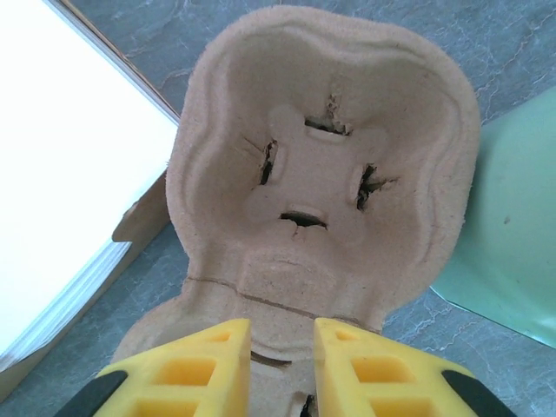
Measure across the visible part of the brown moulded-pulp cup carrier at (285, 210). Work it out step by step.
Physical size ≈ 10.0 cm
Edges: (166, 178), (449, 255)
Apparent size = sqrt((449 - 166)^2 + (255 - 178)^2) = 293 px
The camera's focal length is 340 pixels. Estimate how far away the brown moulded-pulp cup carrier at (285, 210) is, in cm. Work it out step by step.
Depth = focal length * physical size / apparent size = 340 * 10.0 / 293 = 11.6 cm
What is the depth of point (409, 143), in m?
0.131
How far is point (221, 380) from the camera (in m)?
0.061
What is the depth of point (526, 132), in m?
0.105
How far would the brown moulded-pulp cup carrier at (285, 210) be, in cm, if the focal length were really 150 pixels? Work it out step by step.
Depth = focal length * physical size / apparent size = 150 * 10.0 / 293 = 5.1 cm
